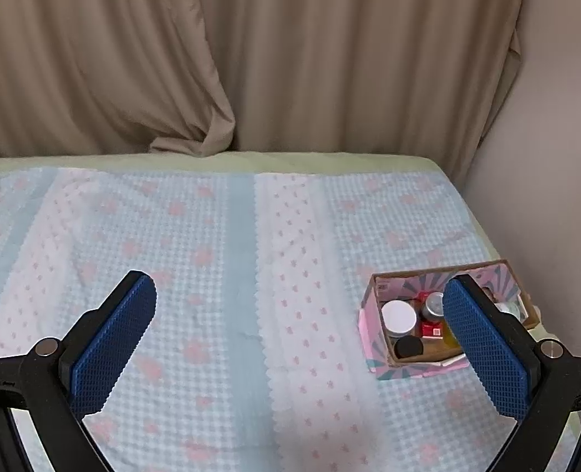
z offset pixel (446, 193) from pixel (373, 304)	0.317m.
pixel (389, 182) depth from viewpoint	0.909m.
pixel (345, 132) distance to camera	1.051m.
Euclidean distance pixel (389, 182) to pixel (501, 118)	0.445m.
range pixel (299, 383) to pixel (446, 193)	0.658m.
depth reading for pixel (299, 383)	0.550m.
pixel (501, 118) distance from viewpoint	0.882m.
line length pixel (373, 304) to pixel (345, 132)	0.656m.
